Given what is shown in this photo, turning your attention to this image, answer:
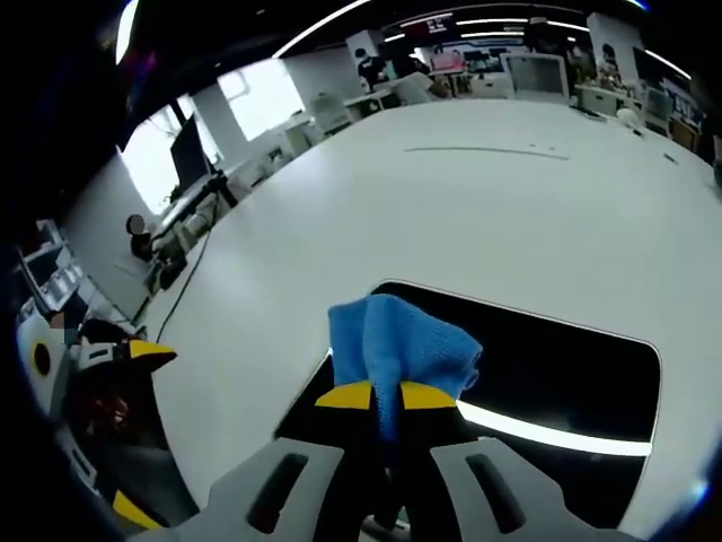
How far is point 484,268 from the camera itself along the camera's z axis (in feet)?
0.563

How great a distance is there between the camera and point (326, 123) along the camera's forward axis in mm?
2872

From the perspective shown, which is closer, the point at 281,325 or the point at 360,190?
the point at 281,325

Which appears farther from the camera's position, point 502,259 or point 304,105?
point 304,105

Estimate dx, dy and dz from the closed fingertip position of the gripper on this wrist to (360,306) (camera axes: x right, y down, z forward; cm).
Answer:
(-2.1, -3.8, 1.3)

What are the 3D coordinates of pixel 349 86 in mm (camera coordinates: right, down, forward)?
(-687, -4793, 4572)

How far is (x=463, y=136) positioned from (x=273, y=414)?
0.512 metres

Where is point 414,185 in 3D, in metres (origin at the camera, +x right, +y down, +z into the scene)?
(0.050, -0.119, 0.294)

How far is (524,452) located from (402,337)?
93mm

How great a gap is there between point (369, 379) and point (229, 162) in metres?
5.071

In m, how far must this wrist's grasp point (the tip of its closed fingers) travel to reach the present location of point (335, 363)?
0.035

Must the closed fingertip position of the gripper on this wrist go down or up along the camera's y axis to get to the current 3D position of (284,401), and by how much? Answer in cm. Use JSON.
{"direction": "down", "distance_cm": 3.6}

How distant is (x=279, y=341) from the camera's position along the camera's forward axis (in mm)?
190

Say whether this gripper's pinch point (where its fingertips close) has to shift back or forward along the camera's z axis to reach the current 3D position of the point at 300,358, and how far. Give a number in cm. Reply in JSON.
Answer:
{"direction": "forward", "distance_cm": 4.3}

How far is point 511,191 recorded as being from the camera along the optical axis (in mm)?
225

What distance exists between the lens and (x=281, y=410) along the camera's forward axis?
14.4 centimetres

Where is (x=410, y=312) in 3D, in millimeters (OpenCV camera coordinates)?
(19, 20, 130)

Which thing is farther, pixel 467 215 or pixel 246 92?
pixel 246 92

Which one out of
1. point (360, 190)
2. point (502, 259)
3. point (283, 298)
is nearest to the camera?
point (502, 259)

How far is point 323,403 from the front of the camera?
0.271 ft

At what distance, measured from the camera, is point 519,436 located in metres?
0.085

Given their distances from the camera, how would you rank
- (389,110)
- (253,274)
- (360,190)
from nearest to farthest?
(253,274)
(360,190)
(389,110)

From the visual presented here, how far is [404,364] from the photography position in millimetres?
110

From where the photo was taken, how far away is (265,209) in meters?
0.440

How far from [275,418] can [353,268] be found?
0.482 feet

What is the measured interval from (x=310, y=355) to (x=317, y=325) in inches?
1.04

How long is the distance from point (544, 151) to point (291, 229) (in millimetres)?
412
